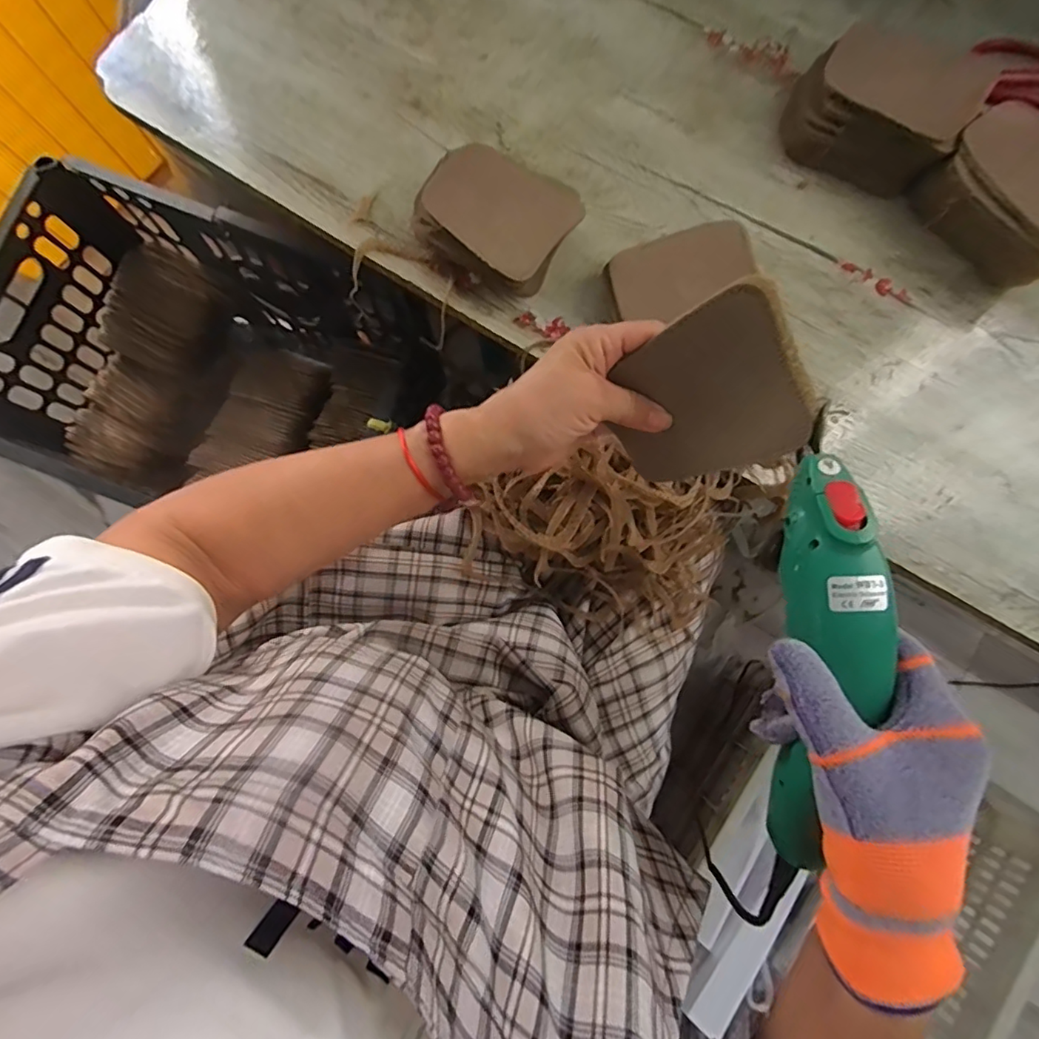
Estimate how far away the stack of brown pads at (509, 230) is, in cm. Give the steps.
Edge pixels: (424, 182), (557, 248)
Physical span ≈ 12.5 cm
Span in pixels = sqrt((557 - 424)^2 + (248 - 182)^2) = 148 px
Focal length ≈ 550 px
Depth = focal length * physical span / span in pixels = 550 * 12.5 / 148 = 46.5 cm
